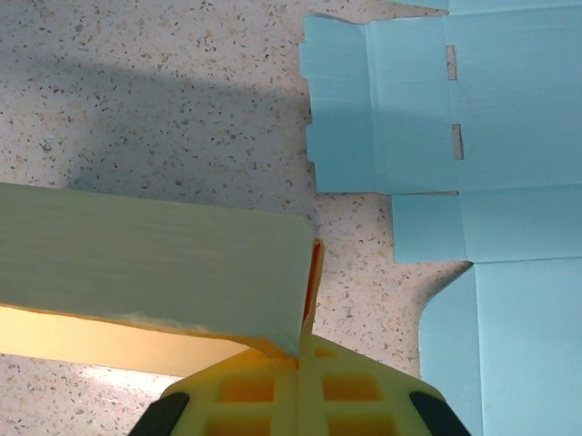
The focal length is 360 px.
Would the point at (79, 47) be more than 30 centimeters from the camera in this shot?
No
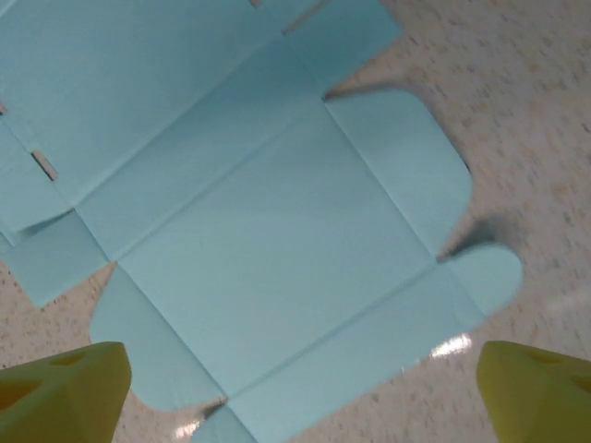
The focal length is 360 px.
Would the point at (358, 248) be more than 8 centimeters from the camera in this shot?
Yes
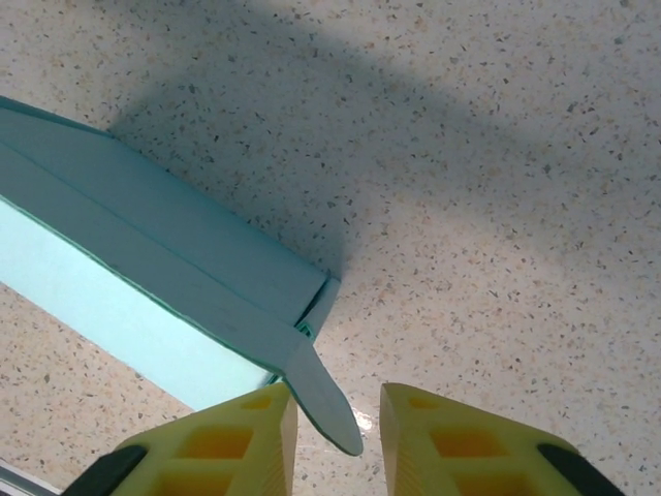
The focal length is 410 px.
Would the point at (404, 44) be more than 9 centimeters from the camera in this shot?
Yes
